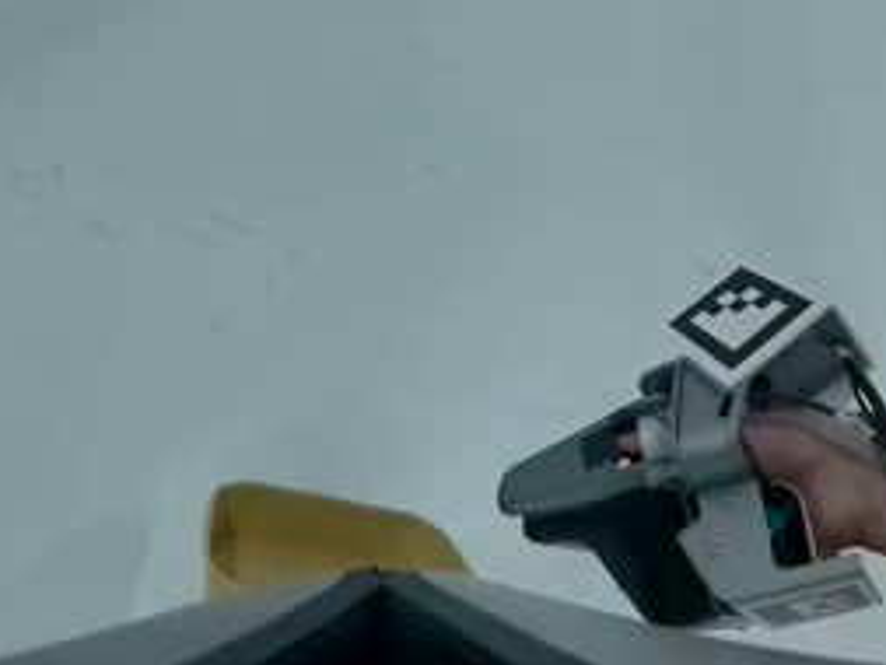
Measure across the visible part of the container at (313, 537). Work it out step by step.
Actual span ≈ 17.6 cm
Edges: (204, 540), (450, 540)
Span in pixels = 450 − 204 = 246 px
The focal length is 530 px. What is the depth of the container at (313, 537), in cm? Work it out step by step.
Depth = focal length × actual span ÷ span in pixels = 530 × 17.6 ÷ 246 = 37.9 cm
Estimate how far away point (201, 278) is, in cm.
35.4
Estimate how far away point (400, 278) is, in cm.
39.1
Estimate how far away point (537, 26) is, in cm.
37.7
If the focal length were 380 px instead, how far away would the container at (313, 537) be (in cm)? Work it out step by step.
Depth = focal length × actual span ÷ span in pixels = 380 × 17.6 ÷ 246 = 27.2 cm
